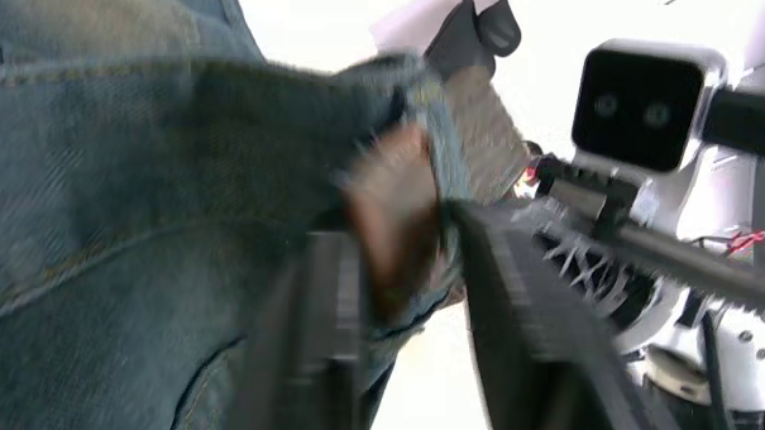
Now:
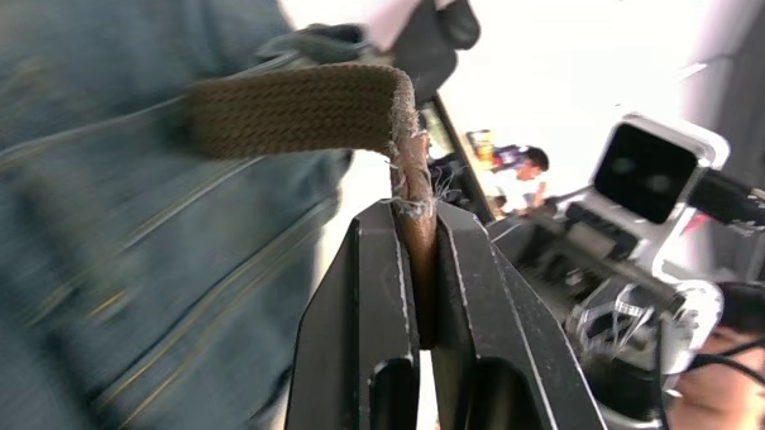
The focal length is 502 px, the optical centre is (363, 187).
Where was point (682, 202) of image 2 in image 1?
moved
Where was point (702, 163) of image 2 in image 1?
moved
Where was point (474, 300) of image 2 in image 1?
on the gripper
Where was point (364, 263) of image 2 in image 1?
on the gripper
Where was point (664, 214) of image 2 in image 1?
moved
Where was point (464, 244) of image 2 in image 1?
on the gripper
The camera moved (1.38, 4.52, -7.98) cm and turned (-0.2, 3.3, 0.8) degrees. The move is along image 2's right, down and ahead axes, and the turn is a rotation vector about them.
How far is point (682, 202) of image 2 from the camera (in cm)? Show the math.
Match in image 1: it moved, so can't triangulate
Estimated depth ≈ 21.2 cm
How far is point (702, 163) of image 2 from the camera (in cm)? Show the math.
Match in image 1: it moved, so can't triangulate
Estimated depth ≈ 20.3 cm
